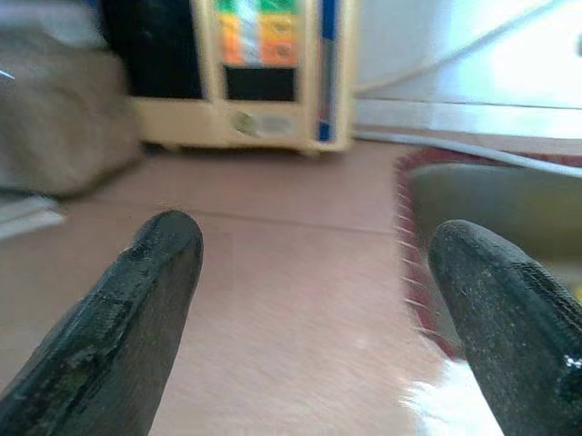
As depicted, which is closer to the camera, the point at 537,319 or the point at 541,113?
the point at 537,319

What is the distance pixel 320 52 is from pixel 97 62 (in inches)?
7.23

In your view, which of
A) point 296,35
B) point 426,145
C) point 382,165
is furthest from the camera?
point 426,145

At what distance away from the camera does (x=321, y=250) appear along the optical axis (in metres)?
0.254

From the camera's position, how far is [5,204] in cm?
29.5

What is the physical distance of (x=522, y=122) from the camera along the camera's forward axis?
46.1 centimetres

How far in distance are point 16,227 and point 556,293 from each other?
32.9cm

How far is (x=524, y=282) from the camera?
0.227 ft

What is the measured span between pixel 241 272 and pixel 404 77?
35.4 centimetres

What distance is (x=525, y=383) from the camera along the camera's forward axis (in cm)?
6.5

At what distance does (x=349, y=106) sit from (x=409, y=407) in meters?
0.262

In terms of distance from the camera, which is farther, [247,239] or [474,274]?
[247,239]

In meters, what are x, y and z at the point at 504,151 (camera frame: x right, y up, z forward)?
(0.249, 0.079, 0.425)

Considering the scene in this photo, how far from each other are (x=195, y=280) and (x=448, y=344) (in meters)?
0.144

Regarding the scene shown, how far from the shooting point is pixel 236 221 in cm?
28.5

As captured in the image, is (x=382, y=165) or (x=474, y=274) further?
(x=382, y=165)

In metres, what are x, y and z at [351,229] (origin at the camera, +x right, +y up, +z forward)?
(0.045, -0.008, 0.277)

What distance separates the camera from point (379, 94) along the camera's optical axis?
0.471 m

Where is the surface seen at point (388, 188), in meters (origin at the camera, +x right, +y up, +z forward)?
(0.089, 0.028, 0.339)

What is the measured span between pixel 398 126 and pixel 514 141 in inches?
5.61

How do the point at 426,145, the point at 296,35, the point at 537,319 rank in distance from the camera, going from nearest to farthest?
the point at 537,319
the point at 296,35
the point at 426,145

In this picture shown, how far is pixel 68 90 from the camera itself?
0.274m

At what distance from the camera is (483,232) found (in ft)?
0.291
